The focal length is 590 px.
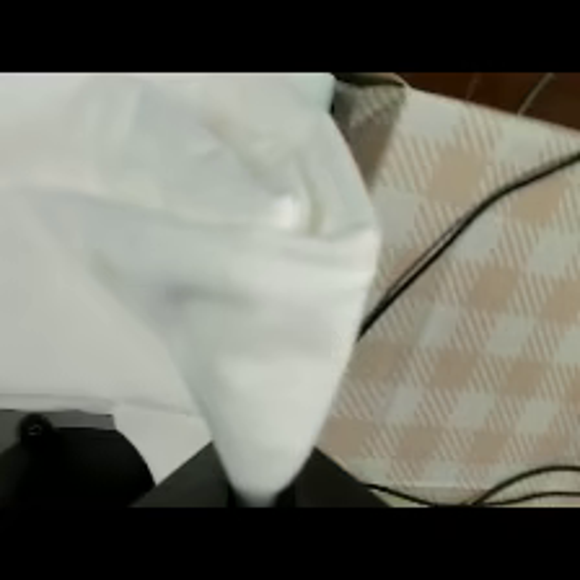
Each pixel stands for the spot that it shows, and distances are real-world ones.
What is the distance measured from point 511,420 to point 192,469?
0.46 m

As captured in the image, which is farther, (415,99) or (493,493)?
(493,493)

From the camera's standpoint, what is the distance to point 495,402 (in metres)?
0.52

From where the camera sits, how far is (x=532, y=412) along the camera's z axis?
540 millimetres

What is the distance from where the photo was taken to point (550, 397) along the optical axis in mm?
538

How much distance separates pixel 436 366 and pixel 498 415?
9.3cm

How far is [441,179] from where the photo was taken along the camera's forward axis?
422 millimetres

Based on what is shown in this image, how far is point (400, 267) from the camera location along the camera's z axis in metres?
0.44

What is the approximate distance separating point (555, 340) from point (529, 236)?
10.6 centimetres

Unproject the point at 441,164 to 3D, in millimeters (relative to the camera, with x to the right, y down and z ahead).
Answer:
(133, -111, 417)

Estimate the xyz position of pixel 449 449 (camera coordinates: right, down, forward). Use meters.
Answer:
(0.175, 0.113, 0.528)

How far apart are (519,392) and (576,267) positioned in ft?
0.38

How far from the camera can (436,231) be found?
17.22 inches

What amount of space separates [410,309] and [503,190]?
11.0 cm

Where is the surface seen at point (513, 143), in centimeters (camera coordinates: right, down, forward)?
(18.8, -12.8, 42.7)

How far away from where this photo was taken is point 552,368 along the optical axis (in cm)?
52.6

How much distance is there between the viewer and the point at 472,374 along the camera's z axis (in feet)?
1.65

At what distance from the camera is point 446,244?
0.45 m

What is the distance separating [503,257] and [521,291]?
0.125 feet
